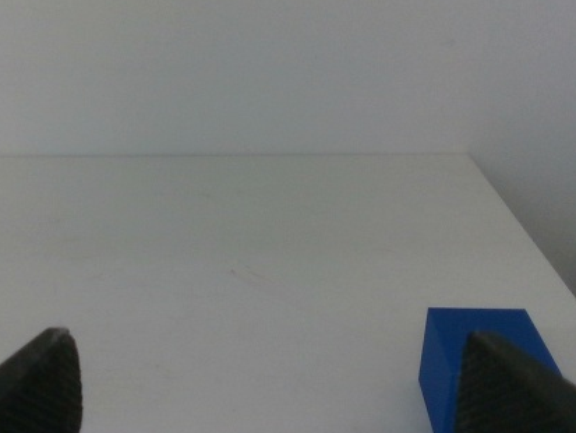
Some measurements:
What is the depth value of pixel [62, 69]? Give it in cm. Just the number.
59.2

From the camera's point of view, is pixel [539, 214] or pixel [116, 194] farther away?
pixel [539, 214]

How far is pixel [205, 175] to pixel [62, 69]? Give it in cm. Just the number.
17.2

Determine whether pixel [286, 152] is positioned farther from the camera than pixel [449, 232]. True or false?
True

Pixel [205, 175] — depth? Give it in cm. Just the number.
60.0

